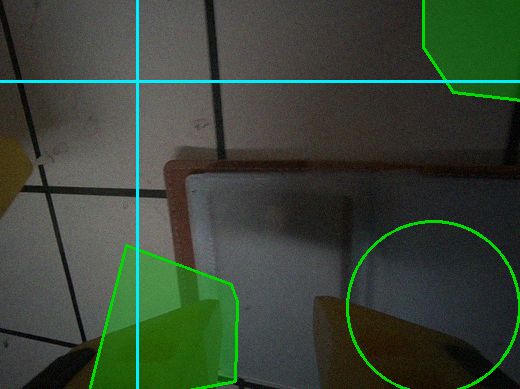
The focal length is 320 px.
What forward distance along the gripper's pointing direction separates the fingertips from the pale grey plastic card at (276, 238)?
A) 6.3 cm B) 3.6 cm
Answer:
B
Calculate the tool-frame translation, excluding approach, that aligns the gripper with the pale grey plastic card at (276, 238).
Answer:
0.4 cm to the right, then 0.3 cm up
